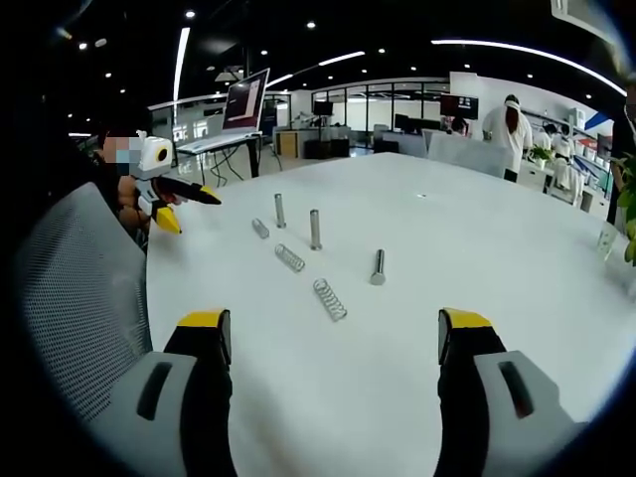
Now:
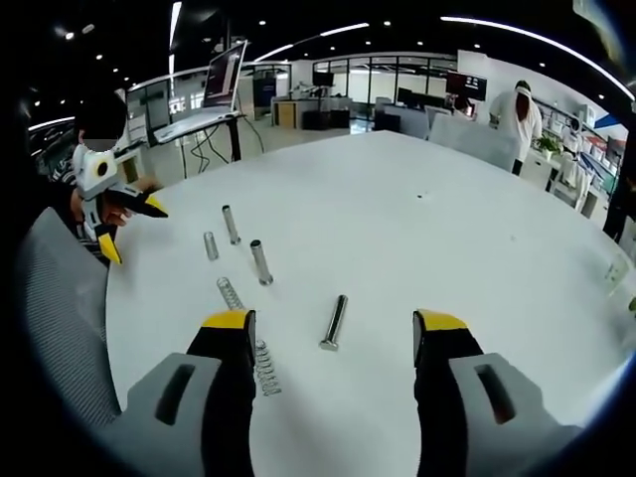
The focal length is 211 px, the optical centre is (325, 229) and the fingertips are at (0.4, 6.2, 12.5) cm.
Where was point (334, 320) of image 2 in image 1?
[378, 262]
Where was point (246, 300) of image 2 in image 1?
[304, 258]
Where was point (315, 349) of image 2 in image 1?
[367, 283]
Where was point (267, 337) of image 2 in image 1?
[327, 278]
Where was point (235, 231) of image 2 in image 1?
[282, 216]
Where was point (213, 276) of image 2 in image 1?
[268, 246]
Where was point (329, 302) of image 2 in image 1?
[370, 255]
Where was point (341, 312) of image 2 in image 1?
[381, 259]
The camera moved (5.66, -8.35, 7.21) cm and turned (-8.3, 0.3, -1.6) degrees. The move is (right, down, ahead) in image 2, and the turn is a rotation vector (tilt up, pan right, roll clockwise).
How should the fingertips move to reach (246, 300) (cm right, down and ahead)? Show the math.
Match in image 1: (304, 258)
Lens distortion: too large to triangulate
Estimated depth ≈ 21.9 cm
Right of the camera ≈ -8.9 cm
Down from the camera ≈ 8.1 cm
From the fingertips = (right, down, depth) - fingertips = (-8.9, 8.1, 21.9) - (0.4, 6.2, 12.5) = (-9.3, 1.9, 9.4) cm
Would the fingertips close on that exact spot? no
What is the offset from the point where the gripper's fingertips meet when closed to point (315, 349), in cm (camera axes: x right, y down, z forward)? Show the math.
Match in image 1: (367, 283)
Lens distortion: too large to triangulate
Estimated depth ≈ 17.4 cm
Right of the camera ≈ -0.9 cm
Down from the camera ≈ 11.1 cm
From the fingertips = (right, down, depth) - fingertips = (-0.9, 11.1, 17.4) - (0.4, 6.2, 12.5) = (-1.3, 4.9, 4.9) cm
Would the fingertips close on that exact spot? no
